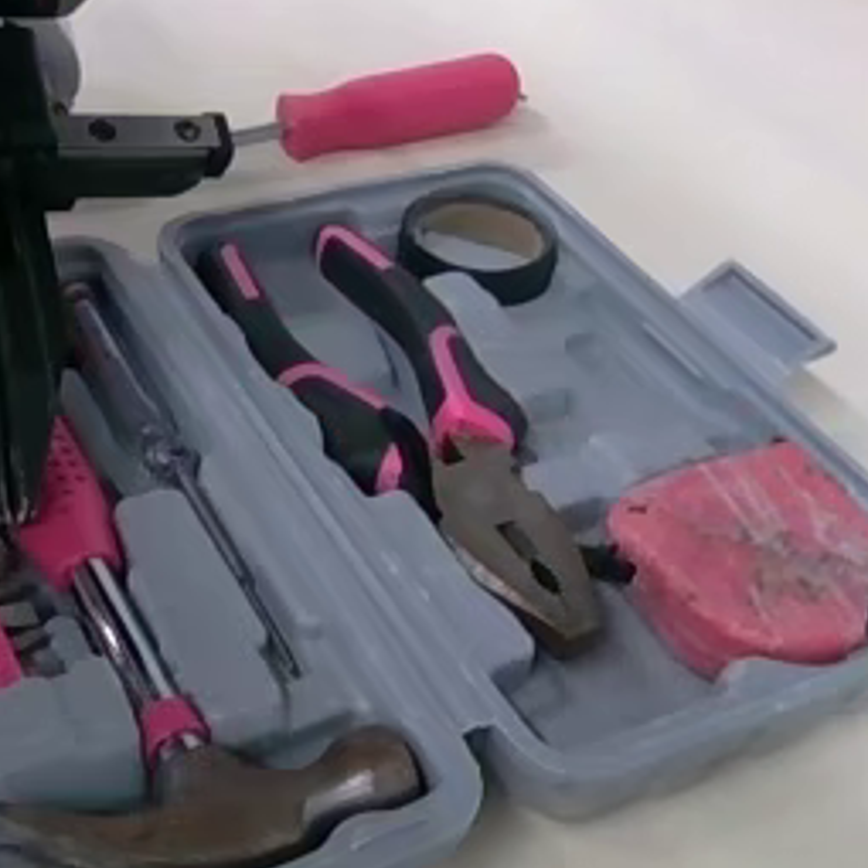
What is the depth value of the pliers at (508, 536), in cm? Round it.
28cm.
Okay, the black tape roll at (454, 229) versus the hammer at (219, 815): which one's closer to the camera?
The hammer.
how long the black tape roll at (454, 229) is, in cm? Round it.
4cm.
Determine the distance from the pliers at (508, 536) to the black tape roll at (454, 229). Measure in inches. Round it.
5in.
